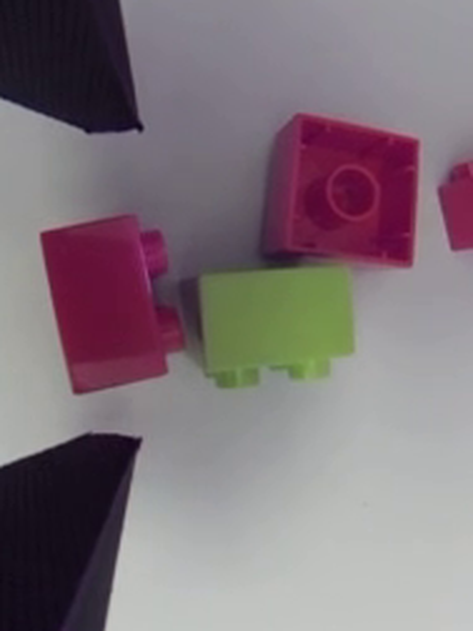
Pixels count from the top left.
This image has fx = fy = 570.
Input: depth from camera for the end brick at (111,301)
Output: 10.7 cm.
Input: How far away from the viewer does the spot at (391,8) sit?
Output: 15.1 cm.
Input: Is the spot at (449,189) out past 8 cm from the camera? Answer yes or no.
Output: Yes.
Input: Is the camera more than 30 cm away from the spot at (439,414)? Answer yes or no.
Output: No.
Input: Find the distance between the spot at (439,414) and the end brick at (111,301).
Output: 10.1 cm.
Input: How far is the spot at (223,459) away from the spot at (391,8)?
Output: 14.0 cm.
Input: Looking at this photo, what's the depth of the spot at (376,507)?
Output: 15.3 cm.
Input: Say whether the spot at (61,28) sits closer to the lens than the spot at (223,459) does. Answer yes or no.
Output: Yes.
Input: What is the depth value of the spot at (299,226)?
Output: 13.5 cm.
